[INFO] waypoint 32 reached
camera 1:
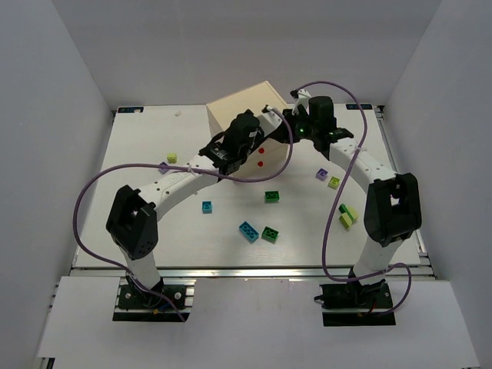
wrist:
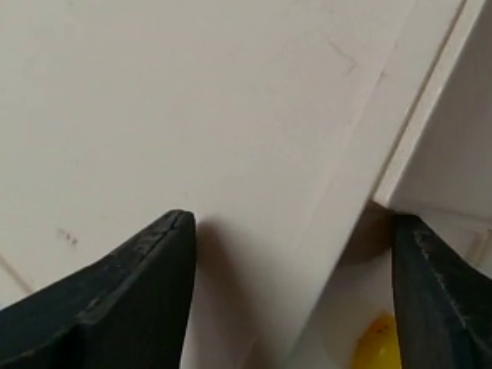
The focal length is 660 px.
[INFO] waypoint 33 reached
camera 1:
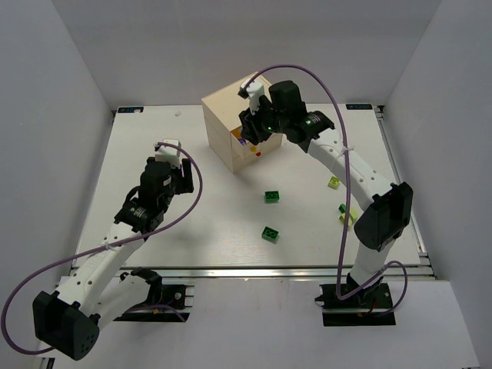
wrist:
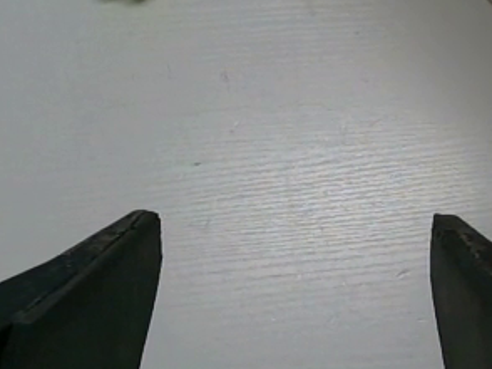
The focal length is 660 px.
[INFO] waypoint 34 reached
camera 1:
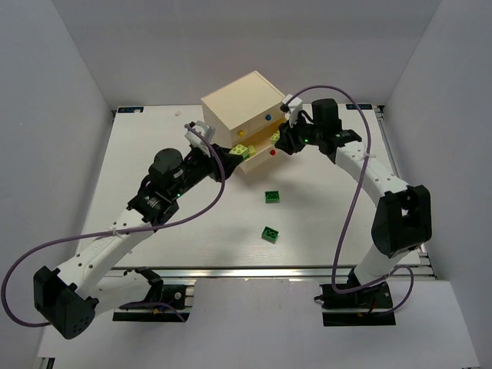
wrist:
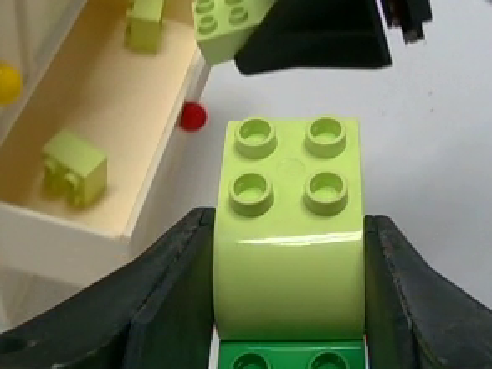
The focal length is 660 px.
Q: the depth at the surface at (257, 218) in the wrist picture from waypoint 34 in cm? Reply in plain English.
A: From the lens, the surface at (257, 218) in the wrist picture from waypoint 34 is about 13.9 cm away.
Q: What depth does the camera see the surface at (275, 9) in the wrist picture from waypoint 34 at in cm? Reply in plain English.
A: In camera coordinates, the surface at (275, 9) in the wrist picture from waypoint 34 has a depth of 30.7 cm.
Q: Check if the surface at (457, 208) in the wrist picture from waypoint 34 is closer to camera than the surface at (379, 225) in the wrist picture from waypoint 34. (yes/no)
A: no
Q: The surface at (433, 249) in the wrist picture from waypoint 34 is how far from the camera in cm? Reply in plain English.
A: The z-distance from the camera to the surface at (433, 249) in the wrist picture from waypoint 34 is 52.6 cm.
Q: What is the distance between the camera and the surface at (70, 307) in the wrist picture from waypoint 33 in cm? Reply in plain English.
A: The distance from the camera to the surface at (70, 307) in the wrist picture from waypoint 33 is 10.3 cm.
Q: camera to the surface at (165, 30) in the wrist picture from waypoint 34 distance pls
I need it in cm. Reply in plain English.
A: From the look of it, the surface at (165, 30) in the wrist picture from waypoint 34 is 49.0 cm from the camera.
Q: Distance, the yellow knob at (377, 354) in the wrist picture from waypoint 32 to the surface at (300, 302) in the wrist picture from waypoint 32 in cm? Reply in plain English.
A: The surface at (300, 302) in the wrist picture from waypoint 32 lies at a distance from the yellow knob at (377, 354) in the wrist picture from waypoint 32 of about 3.5 cm.
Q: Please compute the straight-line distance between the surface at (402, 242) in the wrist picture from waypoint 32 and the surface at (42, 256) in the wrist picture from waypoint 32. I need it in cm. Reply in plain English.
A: The Euclidean distance from the surface at (402, 242) in the wrist picture from waypoint 32 to the surface at (42, 256) in the wrist picture from waypoint 32 measures 10.7 cm.
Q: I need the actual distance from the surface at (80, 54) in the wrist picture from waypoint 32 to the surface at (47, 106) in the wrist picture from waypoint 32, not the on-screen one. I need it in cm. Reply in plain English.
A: The surface at (47, 106) in the wrist picture from waypoint 32 lies at a distance from the surface at (80, 54) in the wrist picture from waypoint 32 of about 1.9 cm.
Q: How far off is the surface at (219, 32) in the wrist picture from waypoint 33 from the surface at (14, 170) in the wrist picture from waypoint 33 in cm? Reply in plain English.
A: In the real scene, the surface at (14, 170) in the wrist picture from waypoint 33 and the surface at (219, 32) in the wrist picture from waypoint 33 are separated by 13.6 cm, point to point.
